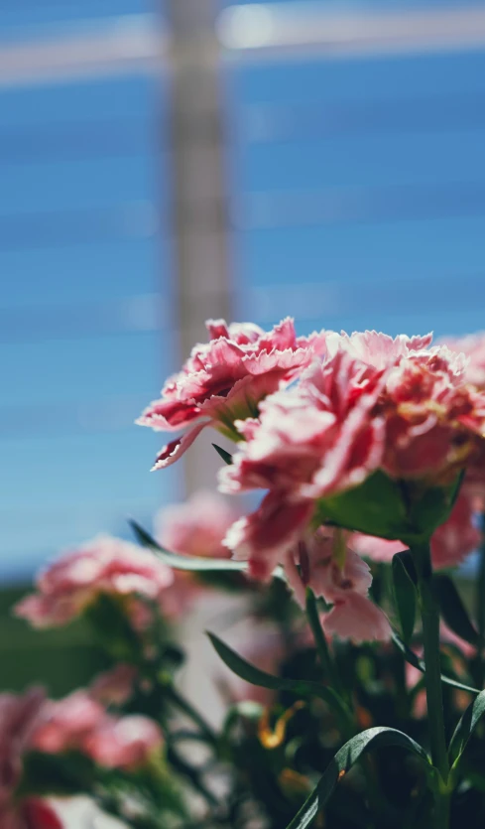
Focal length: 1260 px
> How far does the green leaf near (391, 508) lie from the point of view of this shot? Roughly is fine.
24 cm
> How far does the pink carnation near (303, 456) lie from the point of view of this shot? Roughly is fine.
23 cm
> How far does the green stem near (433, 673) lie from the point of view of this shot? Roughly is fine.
26 cm
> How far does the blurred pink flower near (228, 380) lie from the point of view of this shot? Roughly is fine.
26 cm
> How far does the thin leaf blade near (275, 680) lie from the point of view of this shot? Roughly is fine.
27 cm
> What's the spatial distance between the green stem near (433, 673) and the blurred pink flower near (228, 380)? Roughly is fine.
7 cm
